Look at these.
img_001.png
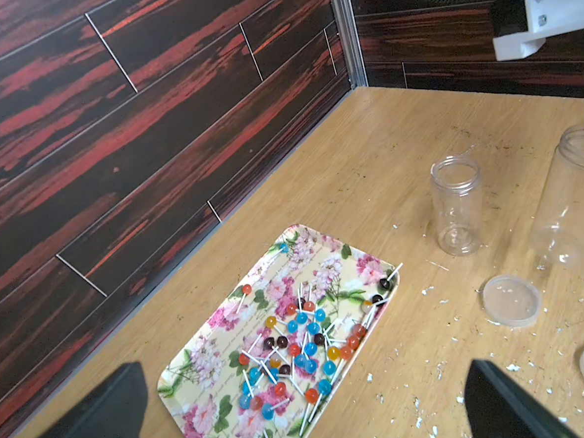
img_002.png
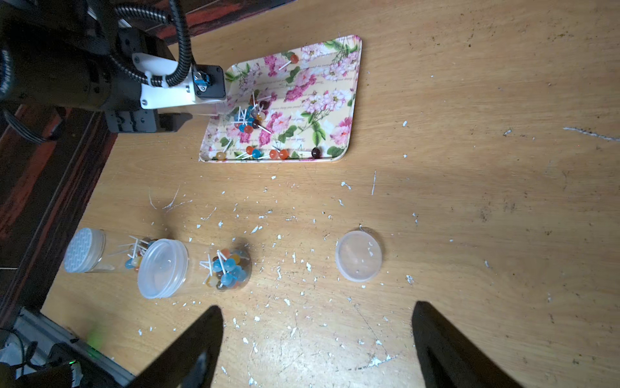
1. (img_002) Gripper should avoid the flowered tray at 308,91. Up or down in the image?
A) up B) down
B)
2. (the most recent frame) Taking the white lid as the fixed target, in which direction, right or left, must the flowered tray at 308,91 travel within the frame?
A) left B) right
A)
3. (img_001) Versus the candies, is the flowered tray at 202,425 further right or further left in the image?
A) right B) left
B)
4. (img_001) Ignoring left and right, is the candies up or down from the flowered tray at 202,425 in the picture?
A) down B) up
B)
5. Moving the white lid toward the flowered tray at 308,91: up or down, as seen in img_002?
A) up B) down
A)
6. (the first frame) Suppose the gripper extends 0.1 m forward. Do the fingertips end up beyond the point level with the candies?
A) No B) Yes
A)
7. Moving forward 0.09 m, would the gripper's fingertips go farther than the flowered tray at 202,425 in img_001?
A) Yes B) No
B)
